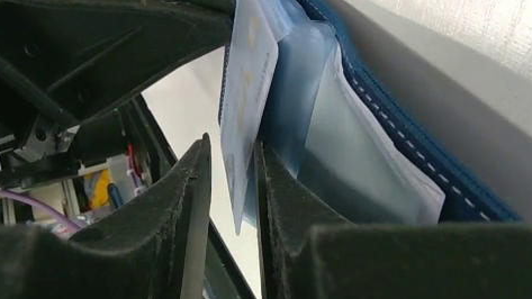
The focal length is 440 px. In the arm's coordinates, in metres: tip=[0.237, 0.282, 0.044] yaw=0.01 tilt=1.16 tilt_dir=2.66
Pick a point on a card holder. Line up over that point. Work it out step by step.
Card holder: at (470, 201)
Spot straight below the gripper: (309, 128)
Gap right in the image ≈ 0.073 m
Gap up in the image ≈ 0.022 m, after correcting for the viewing angle (in raw pixels, the point is below the landing spot)
Image right, in the arm's axes = (cos(yaw), sin(yaw)) = (cos(0.01), sin(0.01)) = (1.000, 0.010)
Image up, in the arm's axes = (-sin(yaw), cos(yaw)) = (-0.010, 1.000)
Move = gap right × image right + gap up × image up = 0.073 × (1.000, 0.010) + 0.022 × (-0.010, 1.000) = (0.073, 0.023) m
New position = tip + move = (0.237, 0.282) + (0.073, 0.023) = (0.310, 0.305) m
Distance to move = √(0.073² + 0.023²) = 0.077 m
Lined up before the move (within 0.02 m)? 0.077 ≥ 0.02, so no
